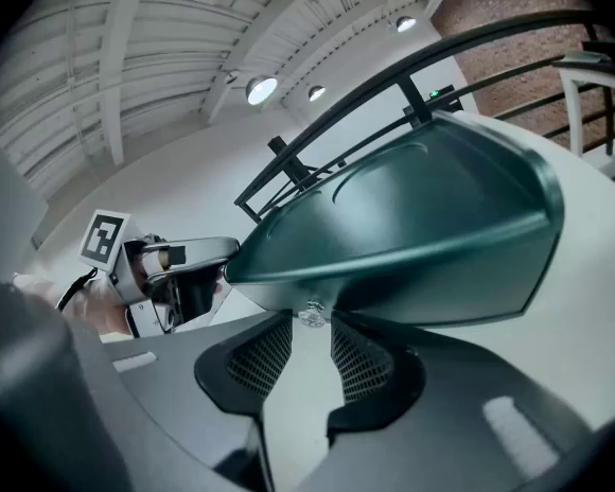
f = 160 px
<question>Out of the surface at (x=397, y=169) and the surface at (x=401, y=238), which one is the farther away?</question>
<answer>surface at (x=397, y=169)</answer>
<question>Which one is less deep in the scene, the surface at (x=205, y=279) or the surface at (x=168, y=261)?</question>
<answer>surface at (x=168, y=261)</answer>
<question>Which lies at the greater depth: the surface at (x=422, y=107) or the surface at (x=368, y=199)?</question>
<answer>surface at (x=422, y=107)</answer>
